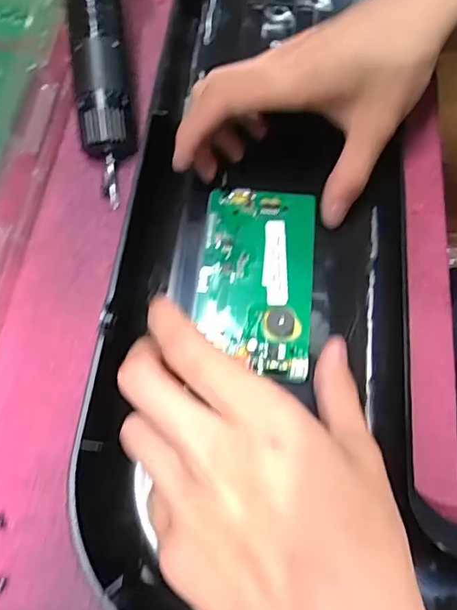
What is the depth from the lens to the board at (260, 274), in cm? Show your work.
Edge pixels: (267, 192), (258, 375)
Actual size parallel to the image plane: about 9.8 cm
Size in the image = sqrt((267 - 258)^2 + (375 - 192)^2) = 183 px
Focal length: about 520 px
Distance from the camera = focal length * actual size / size in the image = 520 * 9.8 / 183 = 27.8 cm
